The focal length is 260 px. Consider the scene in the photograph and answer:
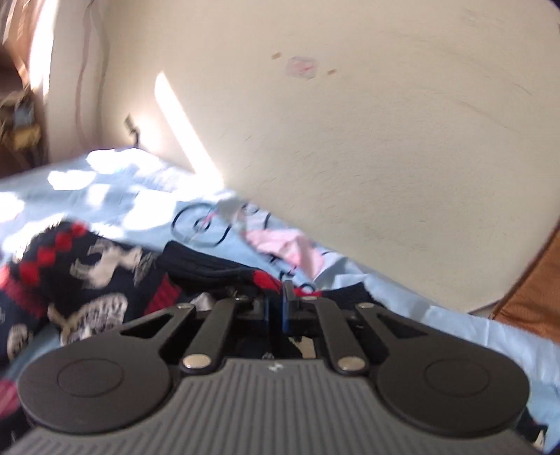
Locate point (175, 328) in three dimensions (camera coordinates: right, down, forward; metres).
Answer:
(-0.031, 0.030, 0.070)

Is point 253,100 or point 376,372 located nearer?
point 376,372

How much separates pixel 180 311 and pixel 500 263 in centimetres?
34.6

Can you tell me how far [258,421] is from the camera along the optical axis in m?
0.040

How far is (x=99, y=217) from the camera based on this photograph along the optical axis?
0.240 meters

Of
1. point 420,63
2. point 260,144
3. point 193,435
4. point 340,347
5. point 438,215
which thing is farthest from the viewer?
point 260,144

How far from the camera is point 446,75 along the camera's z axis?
0.624 feet

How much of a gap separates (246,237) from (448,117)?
10.09 inches

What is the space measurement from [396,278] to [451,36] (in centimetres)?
30.5

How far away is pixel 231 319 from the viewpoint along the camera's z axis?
79 millimetres

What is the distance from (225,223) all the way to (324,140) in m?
0.155

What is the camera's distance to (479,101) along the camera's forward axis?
183 millimetres

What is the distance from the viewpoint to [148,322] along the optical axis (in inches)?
2.85

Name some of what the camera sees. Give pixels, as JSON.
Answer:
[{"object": "sweater", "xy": [105, 273]}]

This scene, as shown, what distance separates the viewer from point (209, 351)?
61 millimetres

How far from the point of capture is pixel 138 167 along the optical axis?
36.4 cm

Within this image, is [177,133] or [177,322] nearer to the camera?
[177,322]

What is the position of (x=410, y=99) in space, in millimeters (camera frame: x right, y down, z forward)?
(141, -137, 226)
